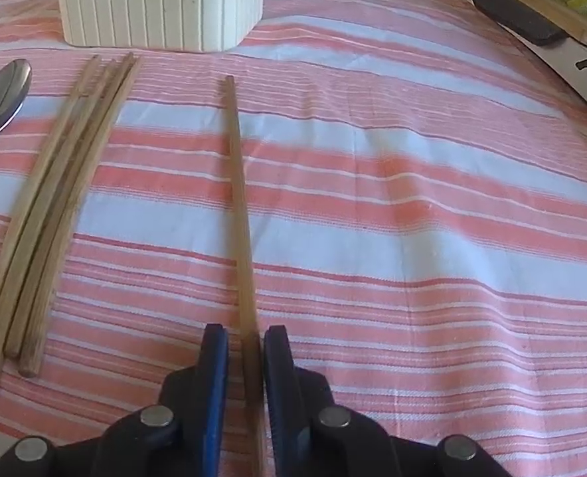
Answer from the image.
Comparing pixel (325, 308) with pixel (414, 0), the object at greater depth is pixel (414, 0).
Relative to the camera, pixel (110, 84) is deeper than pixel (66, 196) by 6.9 centimetres.
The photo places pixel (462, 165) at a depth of 21.5 centimetres.
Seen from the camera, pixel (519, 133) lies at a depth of 25.9 centimetres.
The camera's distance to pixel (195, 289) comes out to 13.8 centimetres.
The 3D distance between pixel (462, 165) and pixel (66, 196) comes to 20.4 centimetres.
